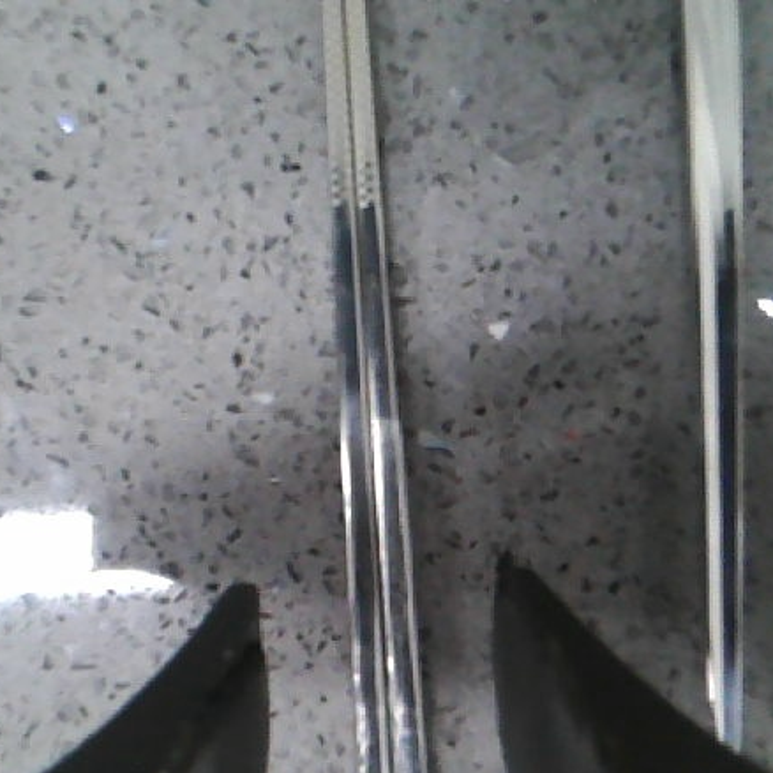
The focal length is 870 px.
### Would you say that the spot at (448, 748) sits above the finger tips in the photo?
No.

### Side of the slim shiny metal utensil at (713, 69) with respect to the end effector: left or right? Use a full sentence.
With the gripper as reference, the slim shiny metal utensil at (713, 69) sits to the right.

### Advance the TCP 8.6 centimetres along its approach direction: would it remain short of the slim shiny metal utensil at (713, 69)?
No

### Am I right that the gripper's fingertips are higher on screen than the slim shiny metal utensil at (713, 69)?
No.

